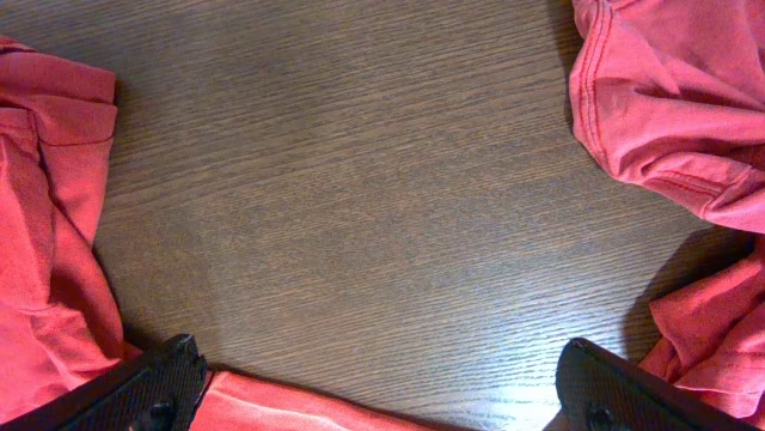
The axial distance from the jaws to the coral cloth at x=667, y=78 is 0.133 m.
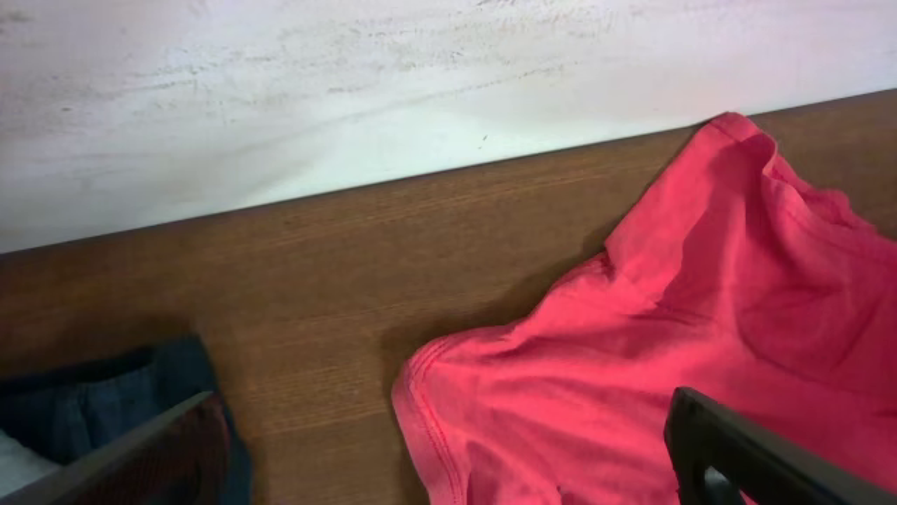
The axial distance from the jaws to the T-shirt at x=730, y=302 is 0.176 m.
